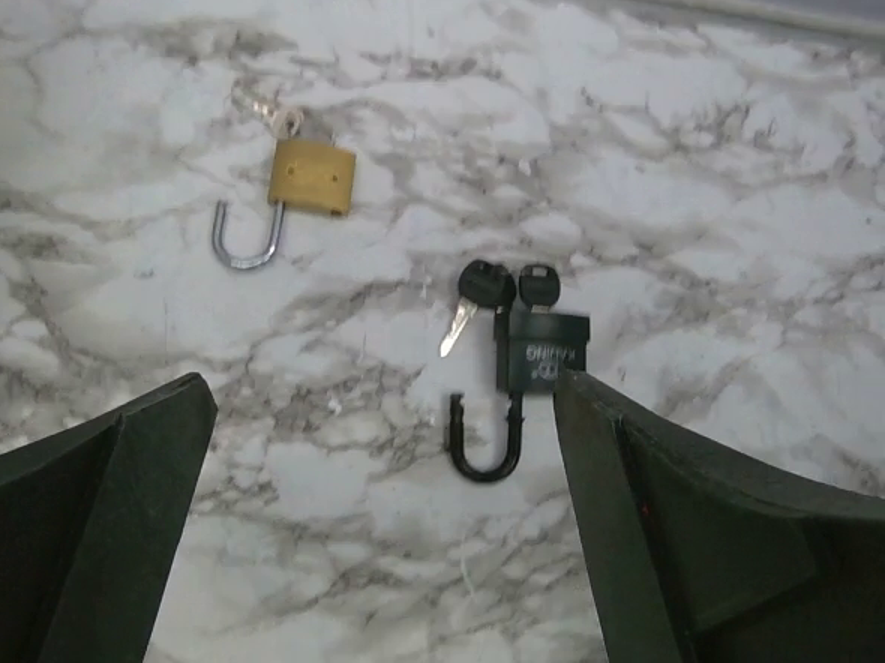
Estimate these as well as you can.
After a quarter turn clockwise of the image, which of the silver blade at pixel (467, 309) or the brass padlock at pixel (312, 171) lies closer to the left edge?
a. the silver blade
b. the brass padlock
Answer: a
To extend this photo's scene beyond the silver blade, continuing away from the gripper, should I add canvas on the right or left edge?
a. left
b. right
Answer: b
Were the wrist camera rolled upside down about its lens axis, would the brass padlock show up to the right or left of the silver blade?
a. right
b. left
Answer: a
